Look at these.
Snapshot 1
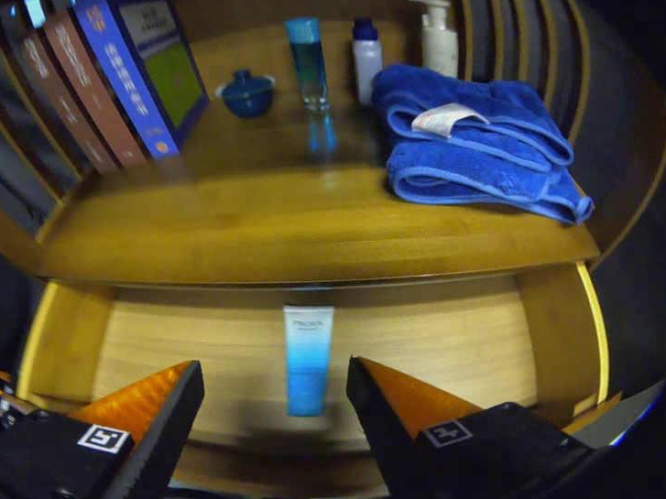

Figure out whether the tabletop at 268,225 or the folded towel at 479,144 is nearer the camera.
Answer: The folded towel is nearer the lens.
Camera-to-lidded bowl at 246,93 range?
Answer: Its depth is about 28.1cm.
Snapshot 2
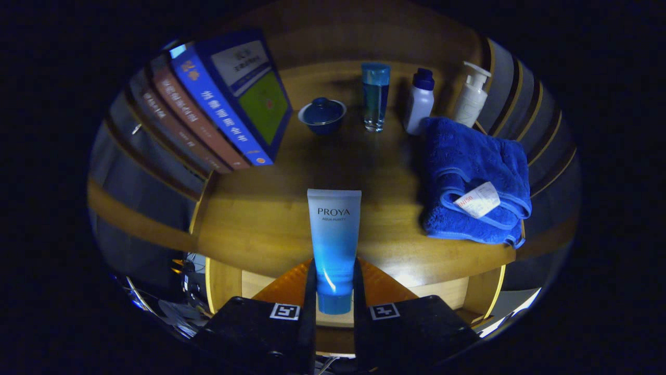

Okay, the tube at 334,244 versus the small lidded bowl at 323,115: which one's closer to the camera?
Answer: The tube is closest.
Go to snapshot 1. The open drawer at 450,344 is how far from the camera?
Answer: The open drawer at 450,344 sits about 25.5cm away.
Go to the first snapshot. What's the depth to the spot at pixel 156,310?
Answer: Around 28.1cm.
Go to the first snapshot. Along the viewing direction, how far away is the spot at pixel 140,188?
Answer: Approximately 25.9cm.
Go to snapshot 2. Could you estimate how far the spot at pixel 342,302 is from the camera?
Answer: The depth is 11.9cm.
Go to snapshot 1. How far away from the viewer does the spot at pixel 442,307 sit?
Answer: Maybe 27.6cm.
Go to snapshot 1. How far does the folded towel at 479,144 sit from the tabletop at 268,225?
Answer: I'd say 16.9cm.
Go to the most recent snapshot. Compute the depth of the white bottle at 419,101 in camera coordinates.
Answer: Estimated at 18.1cm.
